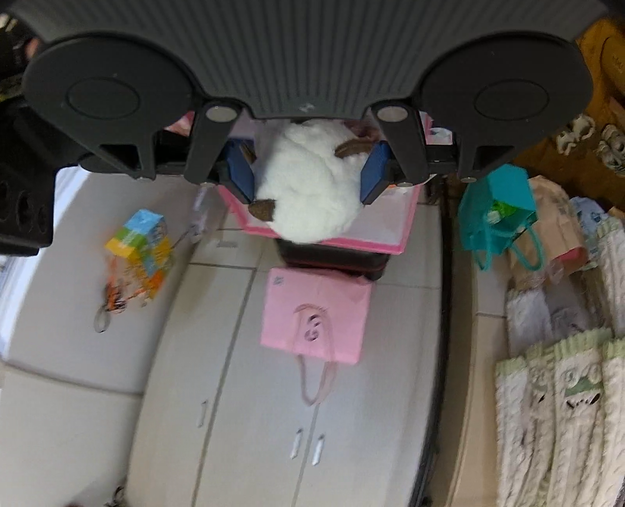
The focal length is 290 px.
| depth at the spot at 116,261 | 0.791 m. |
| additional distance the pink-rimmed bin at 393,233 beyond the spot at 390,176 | 0.232 m. |
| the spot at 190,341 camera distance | 1.042 m. |
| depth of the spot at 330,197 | 0.139 m. |
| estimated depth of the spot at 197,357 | 1.006 m. |
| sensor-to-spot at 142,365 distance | 1.009 m. |
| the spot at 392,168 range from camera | 0.102 m. |
